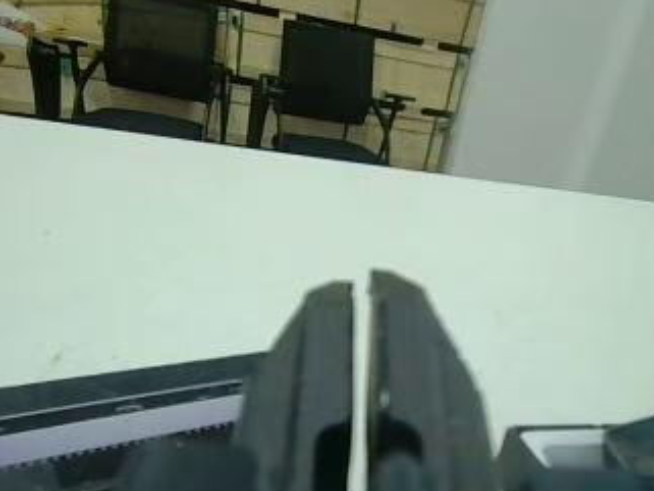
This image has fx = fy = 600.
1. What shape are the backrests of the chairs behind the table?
They are roughly rectangular.
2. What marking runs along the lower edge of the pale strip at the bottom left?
A row of small, evenly spaced dark notches or teeth runs along it.
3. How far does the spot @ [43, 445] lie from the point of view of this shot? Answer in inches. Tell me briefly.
From the lens, the spot @ [43, 445] is about 6.1 inches away.
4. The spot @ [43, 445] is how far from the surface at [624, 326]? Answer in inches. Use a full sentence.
A straight line from the surface at [624, 326] to the spot @ [43, 445] would be 13.3 inches long.
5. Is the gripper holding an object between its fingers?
No, there is nothing gripped between the fingers.
